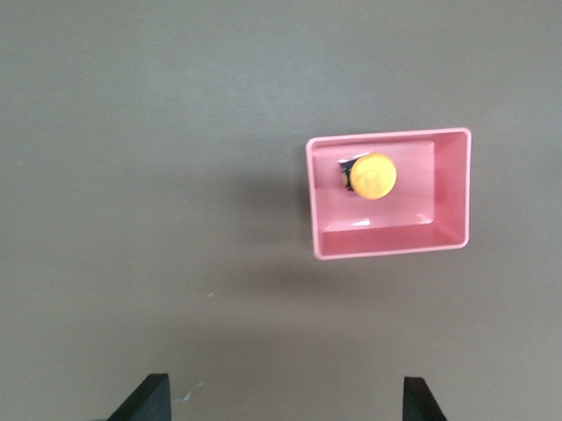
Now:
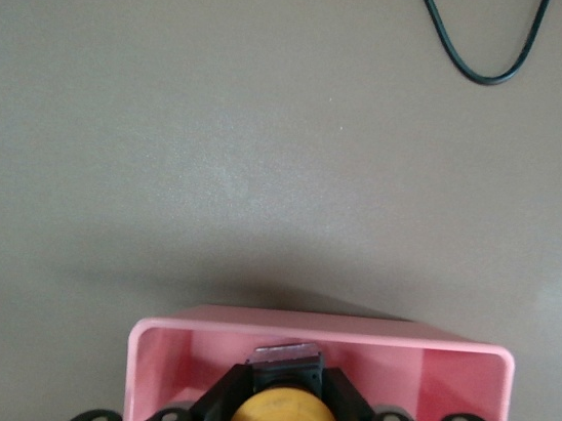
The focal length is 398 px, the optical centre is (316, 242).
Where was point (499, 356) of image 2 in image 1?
[464, 132]
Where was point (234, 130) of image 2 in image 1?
[314, 48]
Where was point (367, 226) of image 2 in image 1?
[394, 88]
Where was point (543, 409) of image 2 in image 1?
[503, 172]
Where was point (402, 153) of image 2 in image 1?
[407, 41]
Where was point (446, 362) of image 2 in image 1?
[444, 149]
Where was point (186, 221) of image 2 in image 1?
[299, 103]
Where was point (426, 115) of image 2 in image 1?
[417, 15]
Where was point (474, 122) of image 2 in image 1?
[446, 13]
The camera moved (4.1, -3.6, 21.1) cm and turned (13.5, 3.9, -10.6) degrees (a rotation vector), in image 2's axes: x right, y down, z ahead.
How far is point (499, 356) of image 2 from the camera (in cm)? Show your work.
Match in image 1: (464, 132)
Lens distortion: small
With the camera's turn undone = (464, 132) rotated by (-13.5, -3.9, 10.6) degrees = (439, 254)
Parallax in y = 254 - 356 = -102 px
Pixels from centre = 254 - 242 = 12 px
Depth = (focal length * move down - pixels from centre * move ahead) / parallax = (398 * (-3.6) - 12 * 21.1) / (-102) = (-1432.8 - 253.2) / (-102) = -1686 / (-102) = 16.5 cm
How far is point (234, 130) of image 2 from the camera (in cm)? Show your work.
Match in image 1: (314, 48)
Lens distortion: small
With the camera's turn undone = (314, 48) rotated by (-13.5, -3.9, 10.6) degrees = (313, 154)
Parallax in x = 313 - 234 = 79 px
Pixels from centre = 313 - 316 = -3 px
Depth = (focal length * move right - pixels from centre * move ahead) / parallax = (398 * 4.1 - (-3) * 21.1) / 79 = (1631.8 - (-63.3)) / 79 = 1695.1 / 79 = 21.5 cm
